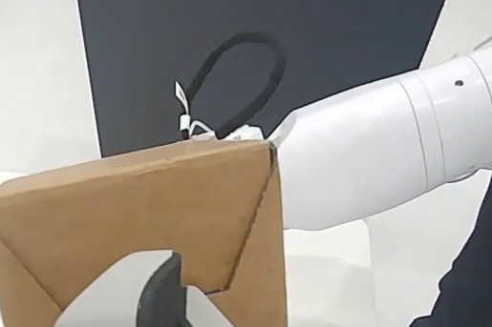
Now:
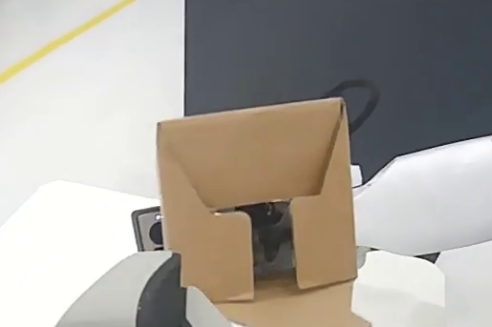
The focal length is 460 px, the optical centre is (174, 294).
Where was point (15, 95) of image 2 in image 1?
out of view
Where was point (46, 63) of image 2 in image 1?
out of view
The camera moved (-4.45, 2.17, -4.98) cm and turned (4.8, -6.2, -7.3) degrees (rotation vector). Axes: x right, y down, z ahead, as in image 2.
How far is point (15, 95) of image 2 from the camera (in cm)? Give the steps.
Same point in image 1: out of view, so can't triangulate
Depth by eye ≈ 240.1 cm
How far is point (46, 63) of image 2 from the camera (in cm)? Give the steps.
Same point in image 1: out of view, so can't triangulate
Depth by eye ≈ 269.2 cm
